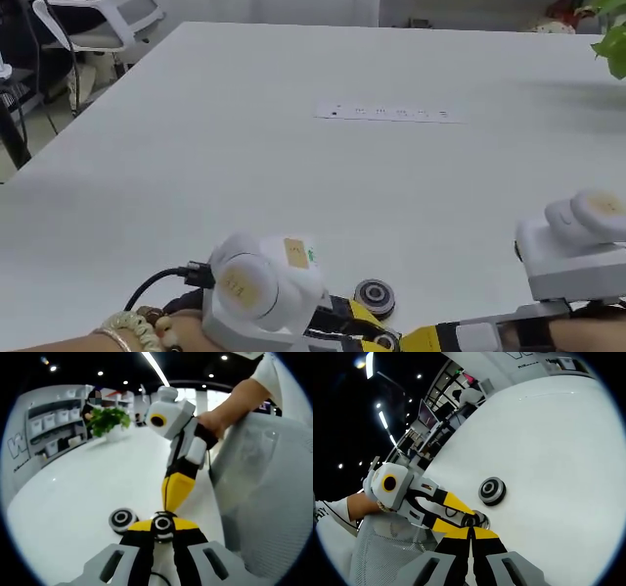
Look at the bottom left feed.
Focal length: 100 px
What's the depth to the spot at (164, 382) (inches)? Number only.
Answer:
120.8
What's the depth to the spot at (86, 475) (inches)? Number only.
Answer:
11.2
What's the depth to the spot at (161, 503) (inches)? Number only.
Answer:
7.0
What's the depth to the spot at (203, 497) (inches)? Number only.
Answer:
7.1
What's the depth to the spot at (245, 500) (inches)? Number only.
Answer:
5.5
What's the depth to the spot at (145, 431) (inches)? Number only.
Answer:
41.0
